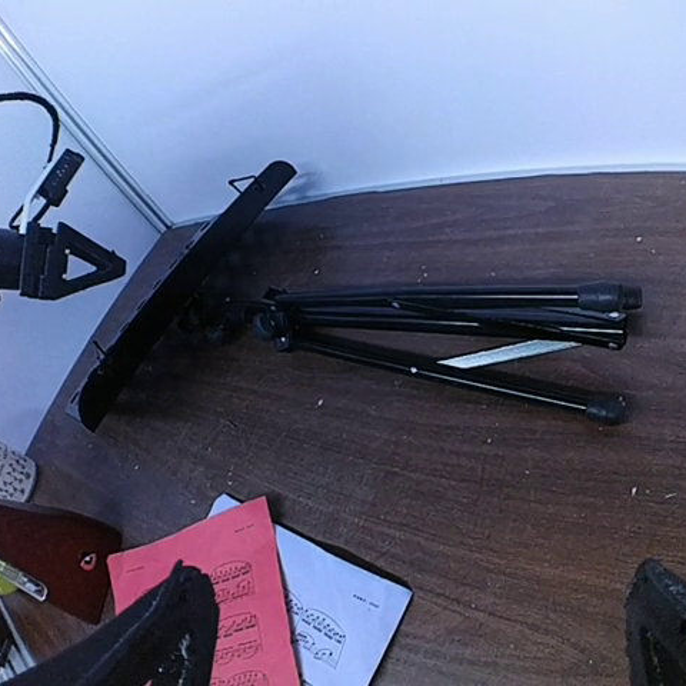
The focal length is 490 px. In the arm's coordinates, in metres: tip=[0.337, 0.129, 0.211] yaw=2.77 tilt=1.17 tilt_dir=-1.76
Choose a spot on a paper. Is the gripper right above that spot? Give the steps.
Paper: pixel (345, 610)
Where the gripper would land: (555, 647)
Offset right in the image: about -0.136 m
Offset up in the image: about 0.034 m
Image right, in the arm's axes = (cos(yaw), sin(yaw)) = (cos(2.77), sin(2.77)) = (-0.932, 0.363)
Image up, in the arm's axes = (-sin(yaw), cos(yaw)) = (-0.363, -0.932)
Move = offset right * image right + offset up * image up = -0.136 * (-0.932, 0.363) + 0.034 * (-0.363, -0.932) = (0.114, -0.081) m
Target = tip + move = (0.337, 0.129) + (0.114, -0.081) = (0.451, 0.048) m
Distance to move = sqrt(0.114^2 + (-0.081)^2) = 0.140 m
Lined up (within 0.02 m)? 0.140 >= 0.02, so no
